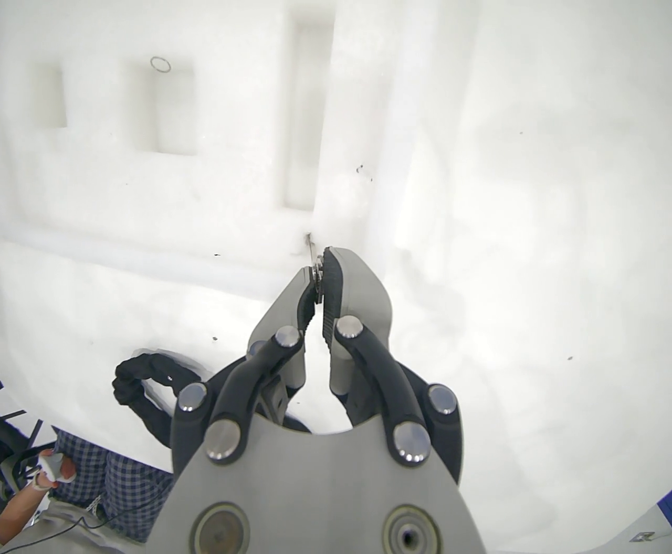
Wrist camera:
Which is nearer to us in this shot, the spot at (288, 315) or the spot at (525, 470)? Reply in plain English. Pretty sure it's the spot at (288, 315).
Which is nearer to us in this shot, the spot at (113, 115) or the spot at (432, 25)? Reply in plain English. Pretty sure it's the spot at (432, 25).
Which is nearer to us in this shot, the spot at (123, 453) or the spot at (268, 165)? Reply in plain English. Pretty sure it's the spot at (268, 165).
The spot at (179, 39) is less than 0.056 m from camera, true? Nope.
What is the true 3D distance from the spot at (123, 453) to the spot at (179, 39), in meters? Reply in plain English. Estimated: 0.549 m.
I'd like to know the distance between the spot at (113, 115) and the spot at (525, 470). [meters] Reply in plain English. roughly 0.493 m
